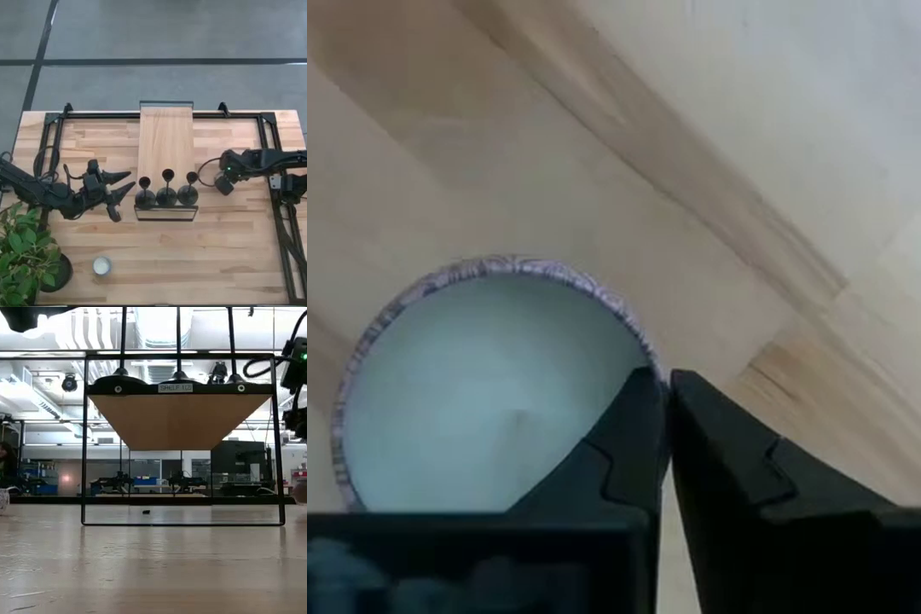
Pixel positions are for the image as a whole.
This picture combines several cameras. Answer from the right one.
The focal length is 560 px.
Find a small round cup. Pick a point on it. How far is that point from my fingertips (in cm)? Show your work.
Where the fingertips would meet: at (678, 401), depth ≈ 10.9 cm
Small round cup: at (483, 401), depth ≈ 11.4 cm
Ahead = object depth − fingertip depth = 11.4 − 10.9 = 0.5 cm
Right of the fingertips ≈ -3.9 cm
Down from the fingertips ≈ 0.1 cm
Straight-line distance = √(ahead² + right² + down²) = √(0.5² + (-3.9)² + 0.1²) = 3.9 cm
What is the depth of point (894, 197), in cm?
15.4
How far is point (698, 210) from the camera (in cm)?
15.0
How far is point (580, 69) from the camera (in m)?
0.149
